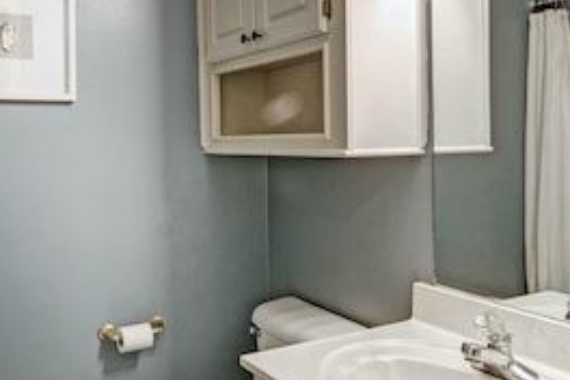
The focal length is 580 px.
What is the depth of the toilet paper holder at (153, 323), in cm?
186.3
